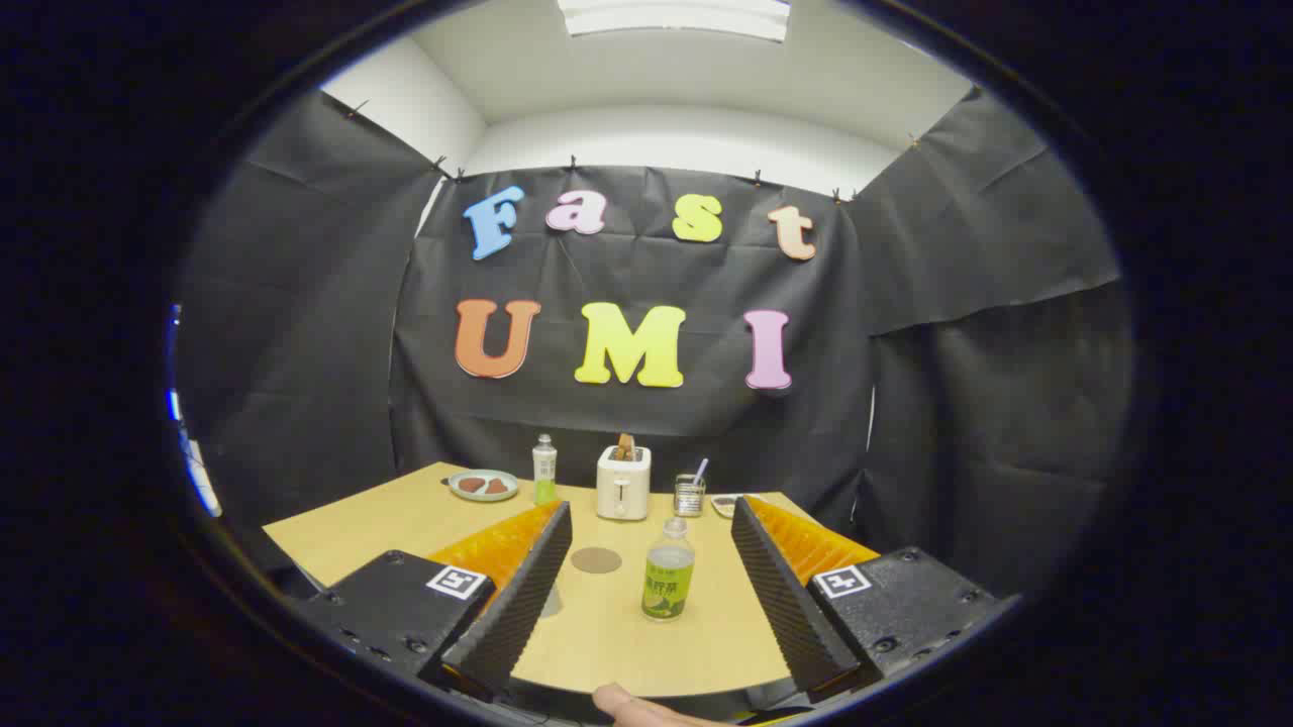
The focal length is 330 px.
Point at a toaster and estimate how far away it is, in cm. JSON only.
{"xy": [623, 483], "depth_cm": 68.6}
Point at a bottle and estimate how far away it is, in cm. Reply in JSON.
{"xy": [668, 570], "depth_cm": 30.3}
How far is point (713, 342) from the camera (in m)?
1.04
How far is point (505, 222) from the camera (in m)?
1.06
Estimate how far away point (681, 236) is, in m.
1.08
